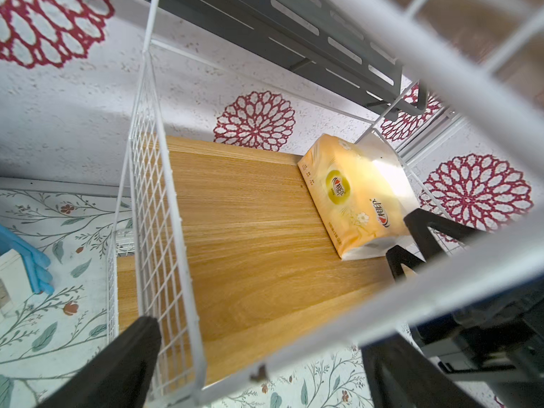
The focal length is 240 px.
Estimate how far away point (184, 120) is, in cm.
41.4
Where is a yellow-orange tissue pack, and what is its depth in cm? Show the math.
Location: (361, 211)
Opposite edges: (318, 211), (385, 179)
Size in the image = √((385 − 318)² + (211 − 179)²) = 74 px
Physical size ≈ 7.5 cm
Depth = focal length × physical size ÷ size in the image = 240 × 7.5 ÷ 74 = 24.3 cm
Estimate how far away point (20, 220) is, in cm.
34.1
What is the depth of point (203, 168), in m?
0.22
